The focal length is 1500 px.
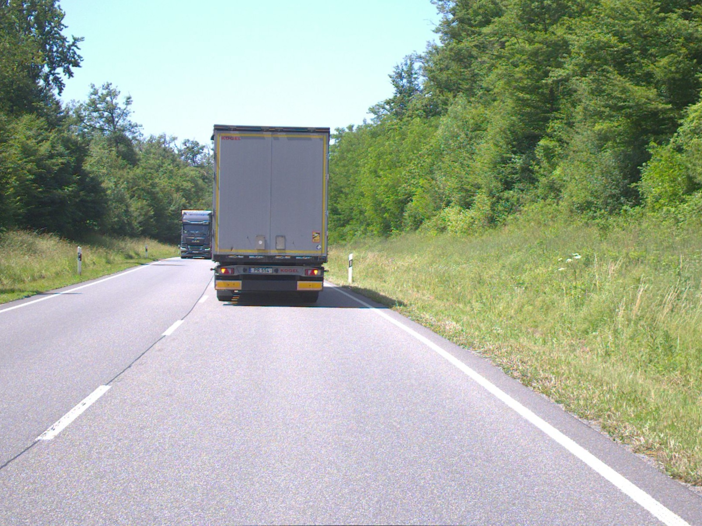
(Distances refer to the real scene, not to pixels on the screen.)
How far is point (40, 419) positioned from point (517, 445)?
13.4ft

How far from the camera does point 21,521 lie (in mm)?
8065

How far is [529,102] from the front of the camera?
70.1 metres

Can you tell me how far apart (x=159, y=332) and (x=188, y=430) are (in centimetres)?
1212

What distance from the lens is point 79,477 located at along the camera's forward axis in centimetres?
961

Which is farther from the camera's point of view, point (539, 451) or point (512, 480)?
point (539, 451)

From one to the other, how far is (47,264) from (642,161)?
813 inches

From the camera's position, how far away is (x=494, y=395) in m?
14.8

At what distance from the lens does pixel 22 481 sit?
369 inches

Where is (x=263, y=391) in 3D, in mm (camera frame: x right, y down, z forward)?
(-867, 1270, 14993)

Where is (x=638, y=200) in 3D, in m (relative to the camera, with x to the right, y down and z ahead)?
(8.36, -1.81, 43.79)

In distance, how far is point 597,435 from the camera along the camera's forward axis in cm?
1181

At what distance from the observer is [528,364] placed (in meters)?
17.9

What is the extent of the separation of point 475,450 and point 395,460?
2.93 feet

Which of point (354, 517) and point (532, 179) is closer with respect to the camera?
point (354, 517)

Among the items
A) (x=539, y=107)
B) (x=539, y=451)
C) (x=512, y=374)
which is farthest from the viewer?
(x=539, y=107)

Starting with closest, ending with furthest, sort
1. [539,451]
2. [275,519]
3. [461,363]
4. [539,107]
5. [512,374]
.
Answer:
[275,519], [539,451], [512,374], [461,363], [539,107]

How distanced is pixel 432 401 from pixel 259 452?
3.73 meters

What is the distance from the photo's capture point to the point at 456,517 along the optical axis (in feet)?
27.3

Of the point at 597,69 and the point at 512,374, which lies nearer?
the point at 512,374

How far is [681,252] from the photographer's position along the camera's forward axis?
1242 inches

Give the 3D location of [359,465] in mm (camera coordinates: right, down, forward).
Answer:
(58, 1362, 10185)

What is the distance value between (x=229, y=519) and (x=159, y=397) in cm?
619
